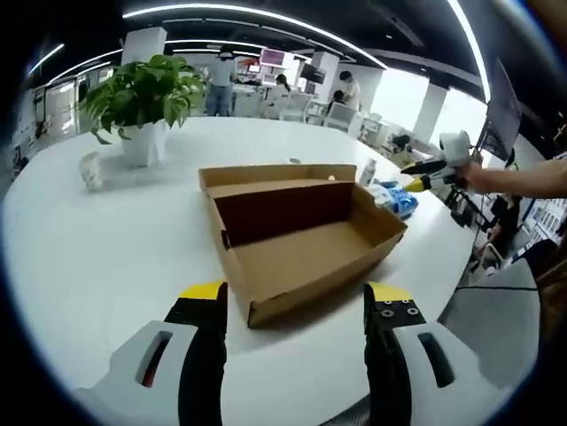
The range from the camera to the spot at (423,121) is three hundred seventy-one centimetres.
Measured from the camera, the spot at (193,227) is thirty centimetres away.
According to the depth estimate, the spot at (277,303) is seventeen centimetres from the camera.
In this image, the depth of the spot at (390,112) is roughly four hundred forty-one centimetres.
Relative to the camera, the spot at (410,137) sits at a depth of four hundred two centimetres.
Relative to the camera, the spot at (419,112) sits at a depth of three hundred seventy-three centimetres.
